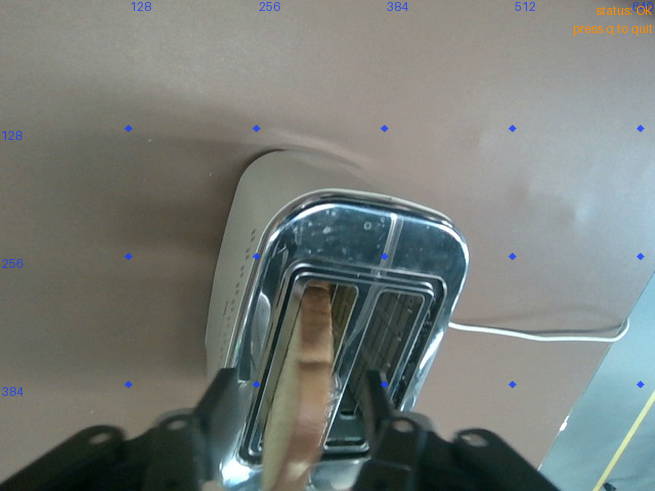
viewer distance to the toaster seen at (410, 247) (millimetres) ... 259
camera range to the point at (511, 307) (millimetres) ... 573
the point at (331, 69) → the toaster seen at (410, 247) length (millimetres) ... 213
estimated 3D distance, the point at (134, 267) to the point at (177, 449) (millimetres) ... 325
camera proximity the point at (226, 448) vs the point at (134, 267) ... point at (226, 448)
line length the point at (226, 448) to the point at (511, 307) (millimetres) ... 528
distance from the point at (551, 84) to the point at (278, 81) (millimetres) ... 318
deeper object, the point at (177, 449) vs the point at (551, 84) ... point at (551, 84)
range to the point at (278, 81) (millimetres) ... 366
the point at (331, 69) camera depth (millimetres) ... 376
